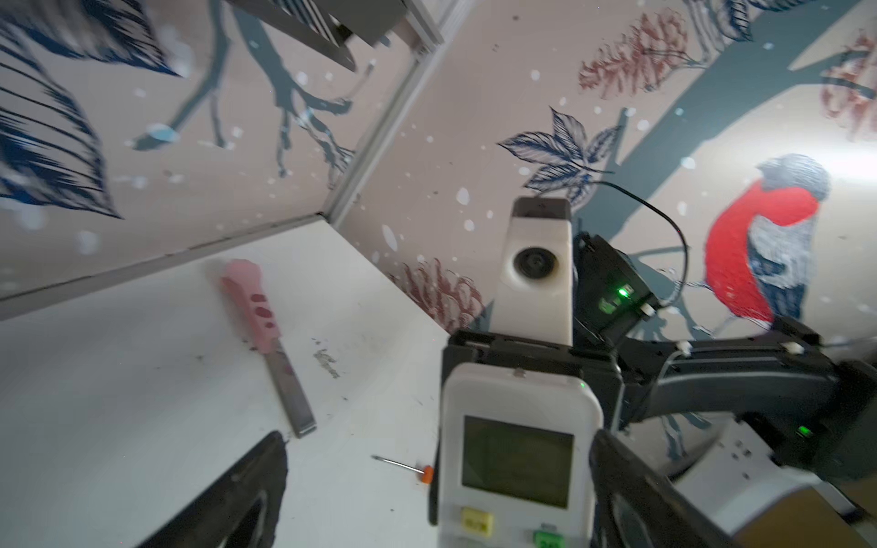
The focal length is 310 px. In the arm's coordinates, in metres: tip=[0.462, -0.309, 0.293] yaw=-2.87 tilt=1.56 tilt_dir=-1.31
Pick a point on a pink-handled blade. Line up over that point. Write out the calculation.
Pink-handled blade: at (242, 280)
Where the gripper would land: below the picture
Offset right in the picture ≈ -0.142 m
Offset up in the picture ≈ 0.295 m
Picture right, in the arm's axes = (cos(yaw), sin(yaw)) = (cos(-2.87), sin(-2.87)) = (-0.963, -0.268)
Picture up, in the arm's axes = (-sin(yaw), cos(yaw)) = (0.268, -0.963)
Move = offset right × picture right + offset up × picture up = -0.142 × (-0.963, -0.268) + 0.295 × (0.268, -0.963) = (0.216, -0.246) m
Goal = tip + move = (0.462, -0.309) + (0.216, -0.246) = (0.678, -0.555) m
Distance to move = √(0.216² + (-0.246)²) = 0.327 m
Lined up to begin with (within 0.02 m)? 0.327 ≥ 0.02, so no
